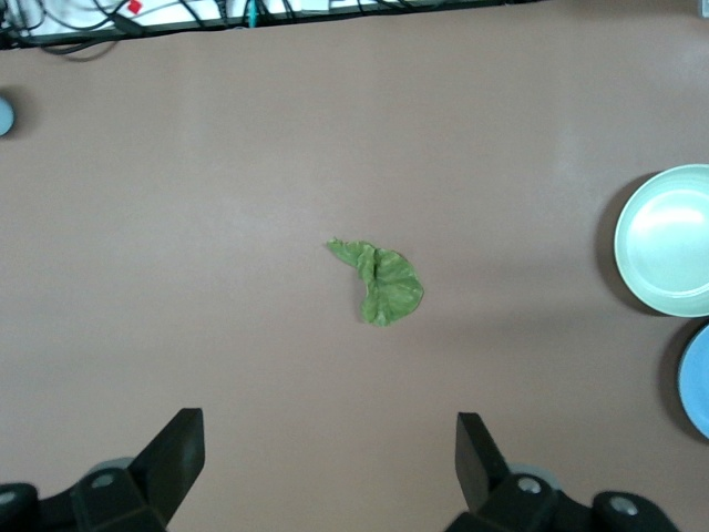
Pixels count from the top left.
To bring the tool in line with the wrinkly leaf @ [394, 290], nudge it right.
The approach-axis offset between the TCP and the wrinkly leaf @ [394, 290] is 431 millimeters.
